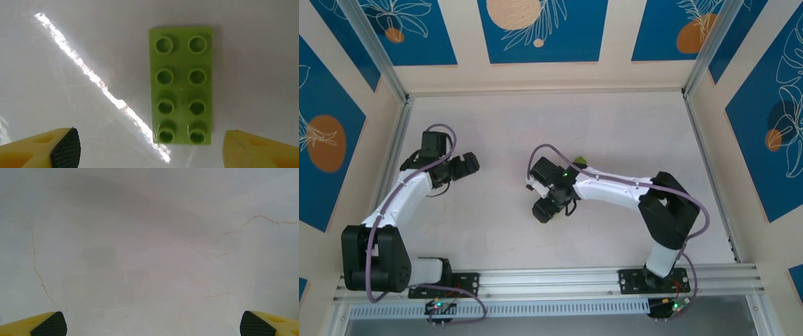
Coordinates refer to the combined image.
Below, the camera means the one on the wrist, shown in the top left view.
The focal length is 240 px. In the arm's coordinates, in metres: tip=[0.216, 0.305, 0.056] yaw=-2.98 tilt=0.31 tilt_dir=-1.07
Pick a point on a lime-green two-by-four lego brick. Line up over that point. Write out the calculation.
Lime-green two-by-four lego brick: pixel (181, 86)
Where the gripper would land: (156, 109)
Offset right in the image ≈ 0.012 m
Offset up in the image ≈ 0.012 m
Image right, in the arm's axes = (cos(yaw), sin(yaw)) = (cos(-2.98), sin(-2.98)) = (-0.987, -0.161)
Image up, in the arm's axes = (-sin(yaw), cos(yaw)) = (0.161, -0.987)
Move = offset right · image right + offset up · image up = 0.012 · (-0.987, -0.161) + 0.012 · (0.161, -0.987) = (-0.010, -0.014) m
New position = tip + move = (0.216, 0.305) + (-0.010, -0.014) = (0.206, 0.291) m
Distance to move = √((-0.010)² + (-0.014)²) = 0.017 m
Lined up before the move (within 0.02 m)? 0.017 < 0.02, so yes
